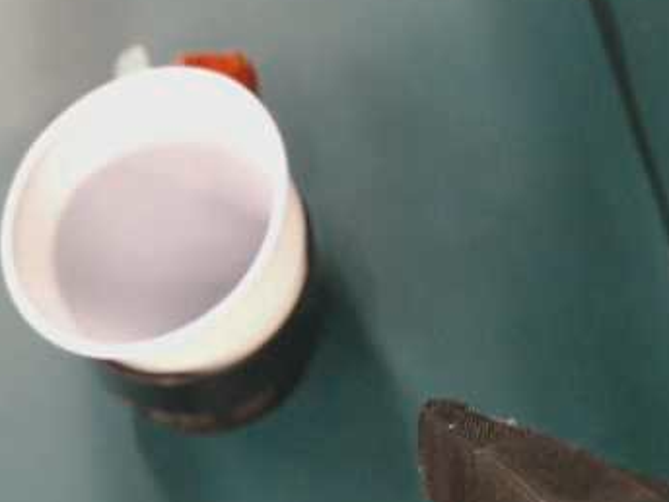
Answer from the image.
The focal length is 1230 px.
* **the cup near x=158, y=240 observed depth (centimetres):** 34.8
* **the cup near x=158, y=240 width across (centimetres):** 7.5
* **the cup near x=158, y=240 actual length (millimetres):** 105
